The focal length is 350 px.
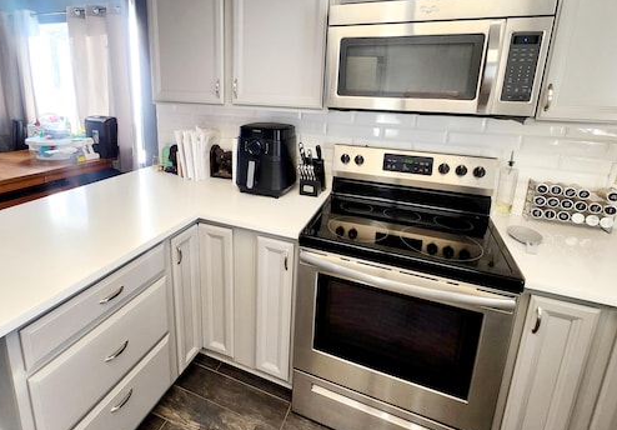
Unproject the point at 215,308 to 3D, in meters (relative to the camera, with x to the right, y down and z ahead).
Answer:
(-0.47, 0.46, 1.73)

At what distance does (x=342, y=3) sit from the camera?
143cm

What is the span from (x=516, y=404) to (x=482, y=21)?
4.45ft

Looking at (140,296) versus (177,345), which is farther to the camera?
(177,345)

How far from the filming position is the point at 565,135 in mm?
1582

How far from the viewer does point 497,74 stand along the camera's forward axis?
4.22 ft

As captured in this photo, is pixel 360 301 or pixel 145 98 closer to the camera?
pixel 360 301

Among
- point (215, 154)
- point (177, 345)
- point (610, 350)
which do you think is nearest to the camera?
point (610, 350)

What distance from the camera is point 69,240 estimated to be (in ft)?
3.96

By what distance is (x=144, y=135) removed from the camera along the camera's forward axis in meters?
2.27

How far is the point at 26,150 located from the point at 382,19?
12.1 feet

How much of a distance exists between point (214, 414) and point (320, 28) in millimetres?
1816

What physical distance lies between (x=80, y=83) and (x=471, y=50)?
3.48 meters

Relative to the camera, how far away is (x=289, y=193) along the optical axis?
1866 mm

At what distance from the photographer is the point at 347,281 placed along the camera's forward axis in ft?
4.55

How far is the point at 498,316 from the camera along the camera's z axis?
1219 mm

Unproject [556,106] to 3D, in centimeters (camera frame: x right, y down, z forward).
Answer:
(89, -40, 132)

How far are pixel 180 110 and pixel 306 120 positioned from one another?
878 millimetres

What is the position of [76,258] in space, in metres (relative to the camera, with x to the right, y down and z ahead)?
(-0.77, 0.14, 1.10)

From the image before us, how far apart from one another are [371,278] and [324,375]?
0.54 meters

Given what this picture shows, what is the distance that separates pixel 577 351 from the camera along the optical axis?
48.0 inches

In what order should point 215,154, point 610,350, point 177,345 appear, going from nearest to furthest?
point 610,350 < point 177,345 < point 215,154
